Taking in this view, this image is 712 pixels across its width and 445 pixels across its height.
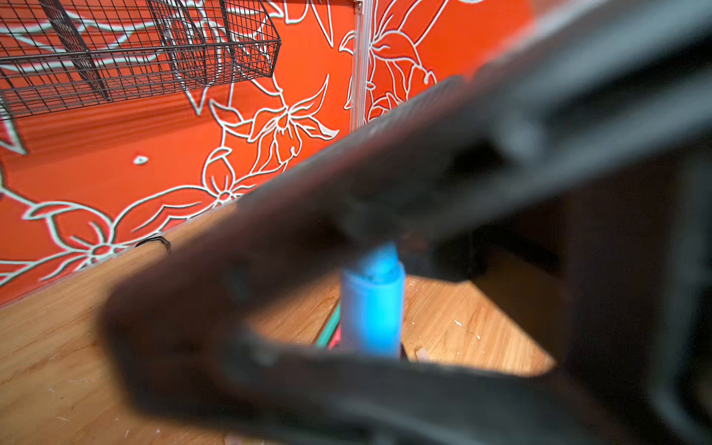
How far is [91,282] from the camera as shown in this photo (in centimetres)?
41.7

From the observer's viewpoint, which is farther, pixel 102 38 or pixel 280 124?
pixel 280 124

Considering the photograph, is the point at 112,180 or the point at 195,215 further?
the point at 195,215

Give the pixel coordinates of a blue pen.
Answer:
[372,308]

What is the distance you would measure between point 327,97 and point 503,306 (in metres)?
0.75

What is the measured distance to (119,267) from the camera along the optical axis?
1.443 ft

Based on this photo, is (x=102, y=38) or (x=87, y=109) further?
(x=87, y=109)

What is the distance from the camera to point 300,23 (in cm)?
56.9

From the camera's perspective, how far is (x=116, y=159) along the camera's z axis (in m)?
0.43

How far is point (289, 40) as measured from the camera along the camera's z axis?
568 millimetres

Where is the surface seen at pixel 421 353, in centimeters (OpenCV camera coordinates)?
(8.8, 19.3, 37.0)

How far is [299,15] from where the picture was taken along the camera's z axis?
1.838 ft

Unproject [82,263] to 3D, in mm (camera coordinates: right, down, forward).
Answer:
(-510, 85, 454)

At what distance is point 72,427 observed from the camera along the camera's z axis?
0.935 feet

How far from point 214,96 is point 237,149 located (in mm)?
116

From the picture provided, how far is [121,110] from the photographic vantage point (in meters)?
0.41

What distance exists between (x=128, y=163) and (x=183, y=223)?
145 mm

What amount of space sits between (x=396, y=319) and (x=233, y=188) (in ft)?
2.10
